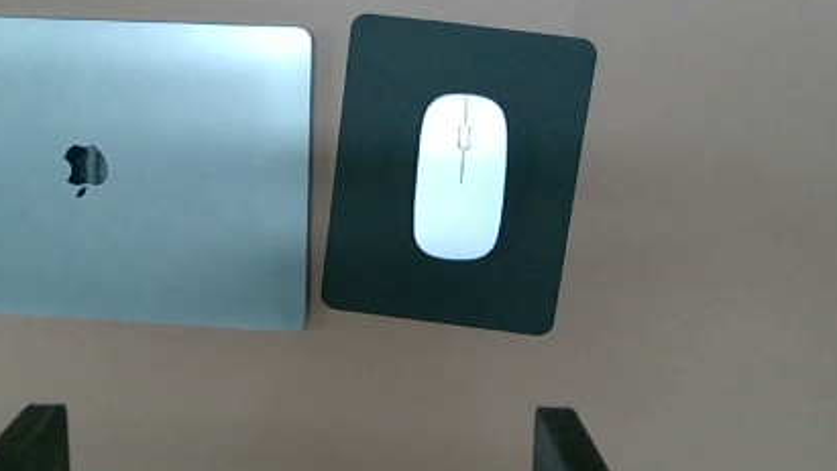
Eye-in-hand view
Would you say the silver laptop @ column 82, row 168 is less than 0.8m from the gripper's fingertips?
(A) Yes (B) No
(A)
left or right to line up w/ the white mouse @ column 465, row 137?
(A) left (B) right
(B)
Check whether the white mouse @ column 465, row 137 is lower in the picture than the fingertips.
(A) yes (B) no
(B)
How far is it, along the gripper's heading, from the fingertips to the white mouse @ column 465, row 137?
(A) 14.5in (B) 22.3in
(A)
